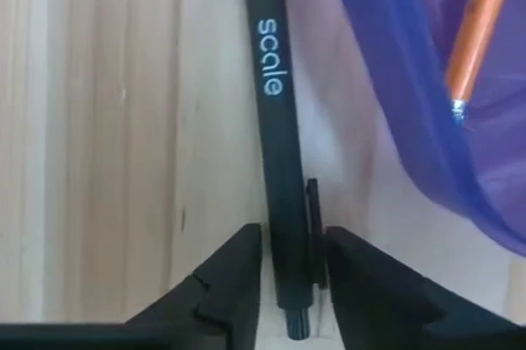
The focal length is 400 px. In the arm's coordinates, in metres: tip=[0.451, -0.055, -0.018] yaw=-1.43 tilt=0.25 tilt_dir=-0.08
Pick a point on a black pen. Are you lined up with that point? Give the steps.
Black pen: at (274, 108)
Going straight down, the gripper lands at: (294, 239)
Gap right in the image ≈ -0.007 m
Gap up in the image ≈ 0.035 m
Image right, in the arm's axes = (cos(yaw), sin(yaw)) = (cos(-1.43), sin(-1.43)) = (0.140, -0.990)
Image up, in the arm's axes = (-sin(yaw), cos(yaw)) = (0.990, 0.140)
Move = gap right × image right + gap up × image up = -0.007 × (0.140, -0.990) + 0.035 × (0.990, 0.140) = (0.034, 0.012) m
New position = tip + move = (0.451, -0.055) + (0.034, 0.012) = (0.485, -0.043) m
Distance to move = √(0.034² + 0.012²) = 0.036 m
Lined up (within 0.02 m)? 0.036 ≥ 0.02, so no
